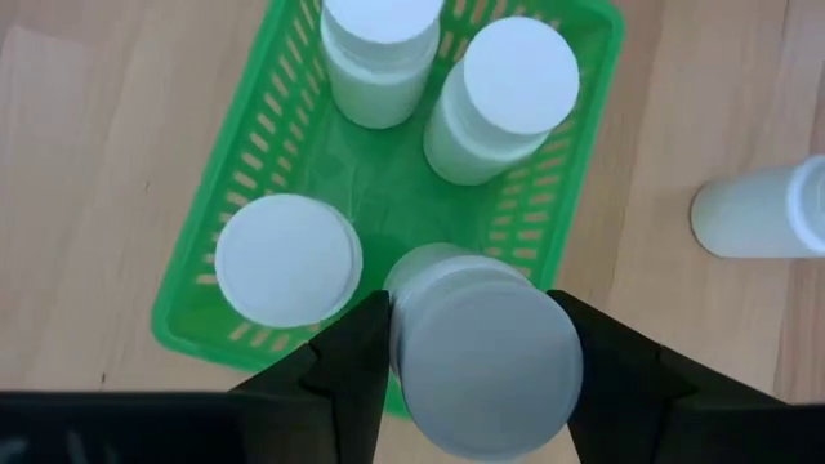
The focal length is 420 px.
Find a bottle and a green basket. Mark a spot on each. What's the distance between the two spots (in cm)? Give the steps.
Bottle: pixel (379, 34), depth ~ 11.8 cm
Green basket: pixel (290, 148), depth ~ 16.6 cm
Gap in the image plane ~ 4.6 cm
Depth gap = 16.6 - 11.8 = 4.8 cm
Straight-line distance = sqrt(gap in the image plane**2 + depth gap**2) = sqrt(4.6**2 + 4.8**2) = 6.6 cm
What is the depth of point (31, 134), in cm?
17.1
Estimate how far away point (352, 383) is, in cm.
6.9
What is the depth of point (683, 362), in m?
0.066
